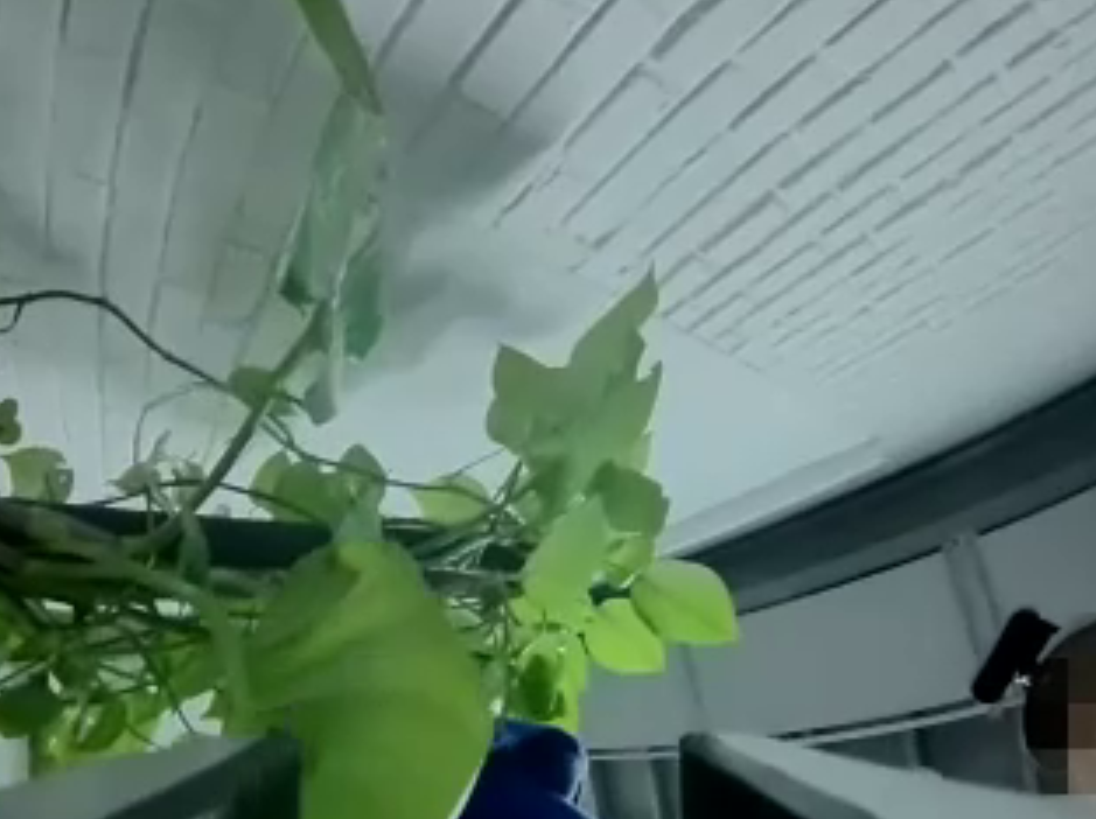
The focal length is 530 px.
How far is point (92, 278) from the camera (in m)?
0.519
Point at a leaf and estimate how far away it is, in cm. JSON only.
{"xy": [684, 600], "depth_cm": 69.1}
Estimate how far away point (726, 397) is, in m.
1.070
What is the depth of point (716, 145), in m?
0.500
